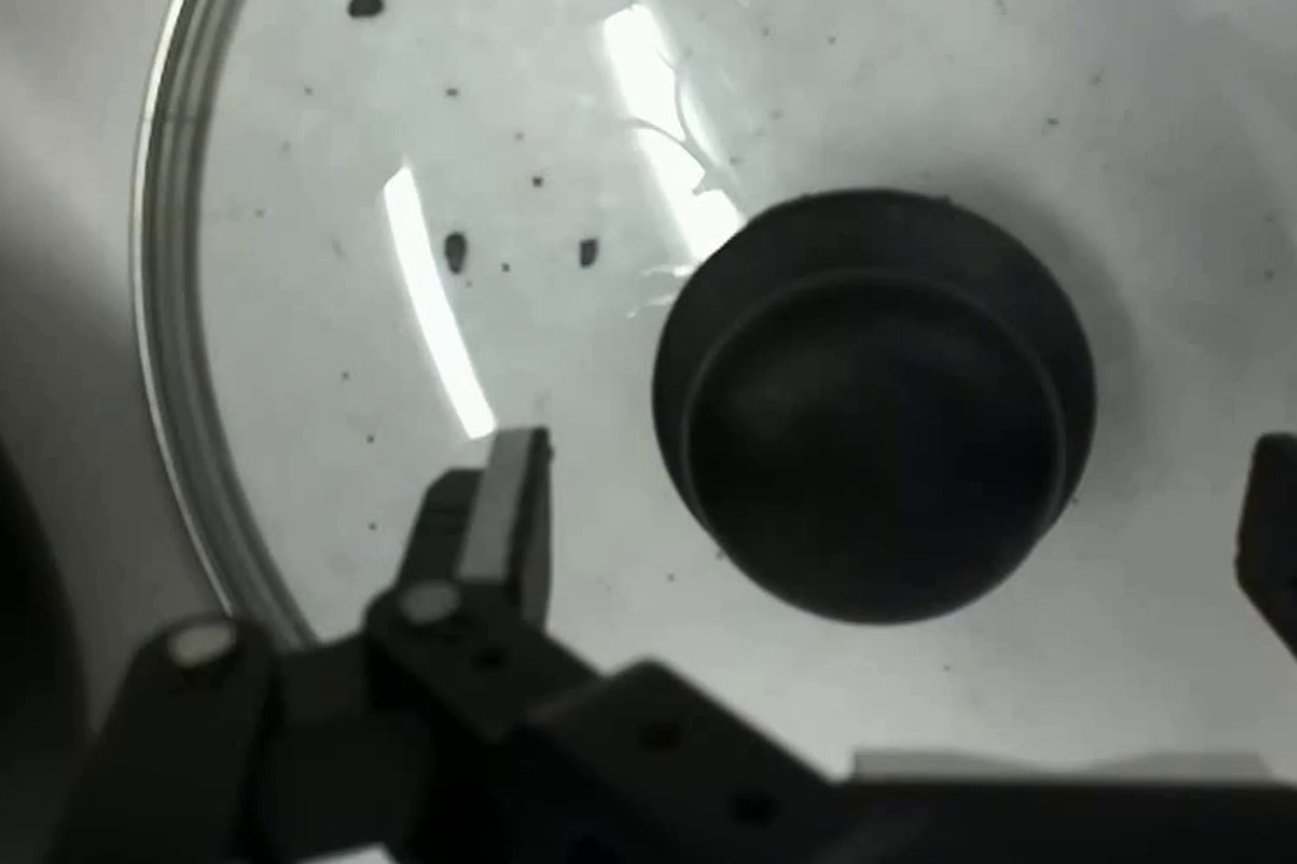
[request] Quick one: is the knob located at (878,419) under 10 cm wide? Write 1 for yes and 0 for no.
[reply] 1
[request] Find the distance between the knob located at (878,419) and the camera. [cm]
[reply] 15.8
